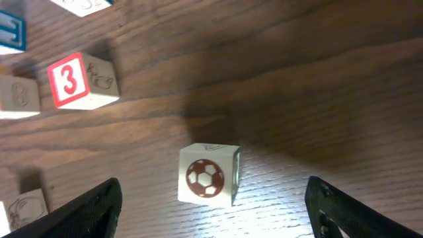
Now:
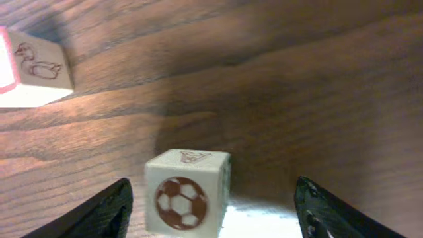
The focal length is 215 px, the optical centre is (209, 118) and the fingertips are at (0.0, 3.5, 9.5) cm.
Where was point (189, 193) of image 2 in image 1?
[211, 171]
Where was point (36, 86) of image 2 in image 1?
[97, 94]
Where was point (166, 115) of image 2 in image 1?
[191, 117]
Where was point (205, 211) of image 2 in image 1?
[223, 184]
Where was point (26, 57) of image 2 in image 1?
[92, 73]
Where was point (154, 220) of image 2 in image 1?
[185, 190]
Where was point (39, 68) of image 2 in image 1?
[100, 81]
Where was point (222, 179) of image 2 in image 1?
[234, 163]
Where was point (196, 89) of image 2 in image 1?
[214, 98]
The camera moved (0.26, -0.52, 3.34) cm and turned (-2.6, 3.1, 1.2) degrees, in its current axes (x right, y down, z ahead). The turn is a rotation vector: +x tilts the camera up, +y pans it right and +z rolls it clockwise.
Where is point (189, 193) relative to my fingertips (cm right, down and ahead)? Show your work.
Same point in image 1: (211, 171)
Lens distortion: small
With the camera's turn undone = (211, 171) rotated by (2.6, -3.1, -1.2) degrees = (200, 161)
Parallax in y = 161 - 193 = -32 px
Pixels from centre = 161 - 118 = 43 px
Depth = (focal length * move down - pixels from centre * move ahead) / parallax = (215 * (-0.52) - 43 * 3.34) / (-32) = (-111.8 - 143.62) / (-32) = -255.42 / (-32) = 8.0 cm
Right of the camera = (x - centre x) * depth / focal length = (189 - 209) * 8.0 / 215 = -0.7 cm
Down from the camera = (y - centre y) * depth / focal length = (193 - 118) * 8.0 / 215 = 2.8 cm
From the fingertips = (right, down, depth) - fingertips = (-0.7, 2.8, 8.0) - (0.0, 3.5, 9.5) = (-0.7, -0.7, -1.5) cm
Between the fingers? maybe
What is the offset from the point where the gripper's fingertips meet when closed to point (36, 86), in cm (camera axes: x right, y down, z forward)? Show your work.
Same point in image 1: (97, 94)
Lens distortion: small
With the camera's turn undone = (97, 94) rotated by (2.6, -3.1, -1.2) degrees = (80, 86)
Parallax in x = 80 - 36 = 44 px
Pixels from centre = 80 - 209 = -129 px
Depth = (focal length * move right - pixels from centre * move ahead) / parallax = (215 * 0.26 - (-129) * 3.34) / 44 = (55.9 - (-430.86)) / 44 = 486.76 / 44 = 11.1 cm
Right of the camera ≈ -9.1 cm
Down from the camera ≈ -1.6 cm
From the fingertips = (right, down, depth) - fingertips = (-9.1, -1.6, 11.1) - (0.0, 3.5, 9.5) = (-9.1, -5.1, 1.6) cm
Between the fingers? no
